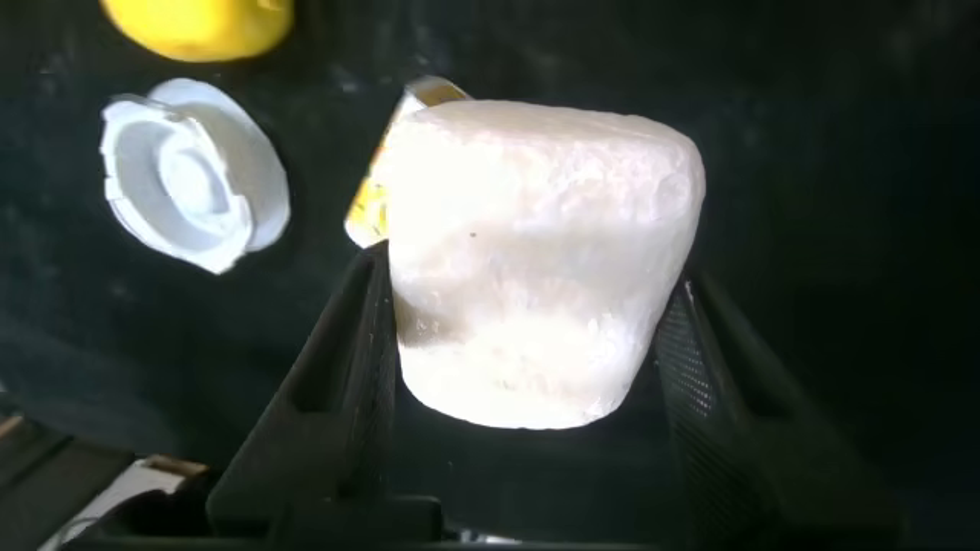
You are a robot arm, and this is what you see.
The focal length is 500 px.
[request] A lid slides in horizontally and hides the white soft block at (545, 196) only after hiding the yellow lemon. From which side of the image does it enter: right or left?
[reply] left
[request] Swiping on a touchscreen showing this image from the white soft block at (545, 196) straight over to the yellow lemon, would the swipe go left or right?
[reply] left
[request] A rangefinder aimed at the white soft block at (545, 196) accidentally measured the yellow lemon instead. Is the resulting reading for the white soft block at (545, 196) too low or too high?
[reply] too high
